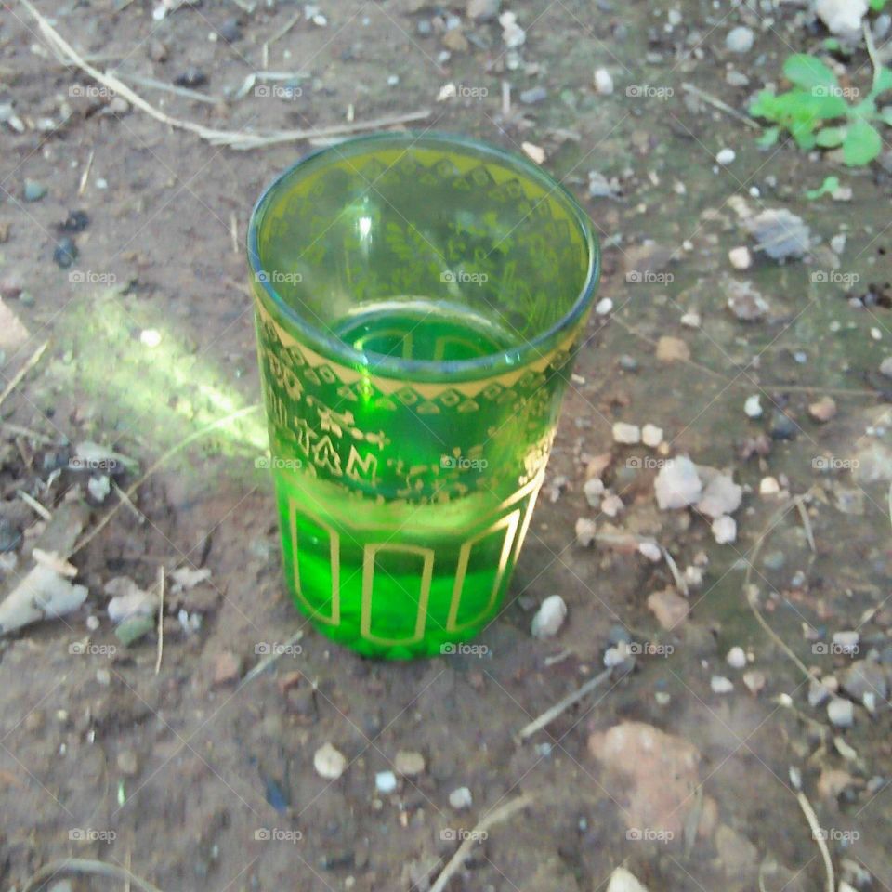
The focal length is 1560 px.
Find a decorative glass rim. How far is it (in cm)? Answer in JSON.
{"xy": [428, 367], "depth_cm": 24.2}
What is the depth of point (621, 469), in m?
0.35
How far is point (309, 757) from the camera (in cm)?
30.3
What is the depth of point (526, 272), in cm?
27.8
